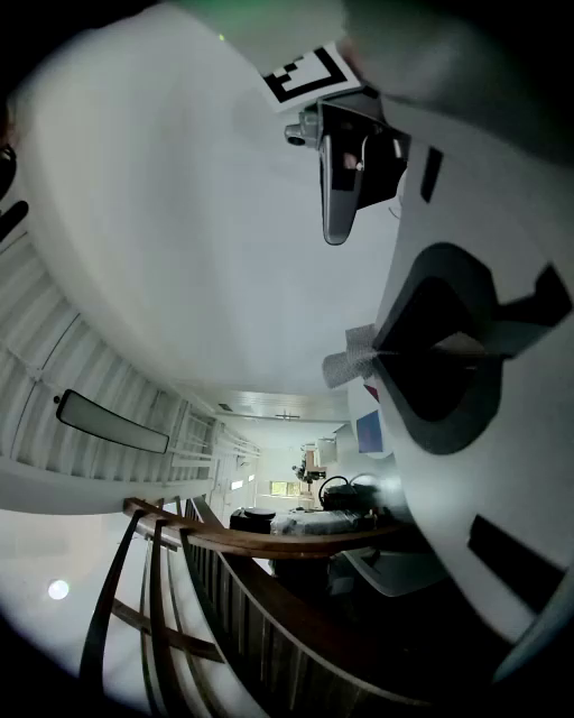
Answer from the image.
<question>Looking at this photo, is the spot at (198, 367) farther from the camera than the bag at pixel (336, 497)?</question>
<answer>No</answer>
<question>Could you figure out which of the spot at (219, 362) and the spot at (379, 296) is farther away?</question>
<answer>The spot at (219, 362)</answer>
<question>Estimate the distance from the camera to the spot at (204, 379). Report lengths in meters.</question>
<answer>1.37 m</answer>
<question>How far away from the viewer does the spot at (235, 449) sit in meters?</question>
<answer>3.49 m</answer>
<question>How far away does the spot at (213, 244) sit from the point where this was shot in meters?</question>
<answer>0.49 m</answer>
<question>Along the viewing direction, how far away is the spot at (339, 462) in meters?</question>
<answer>2.93 m</answer>
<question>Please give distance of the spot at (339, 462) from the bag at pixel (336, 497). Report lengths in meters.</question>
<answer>1.27 m</answer>
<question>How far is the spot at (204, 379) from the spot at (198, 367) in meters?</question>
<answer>0.21 m</answer>
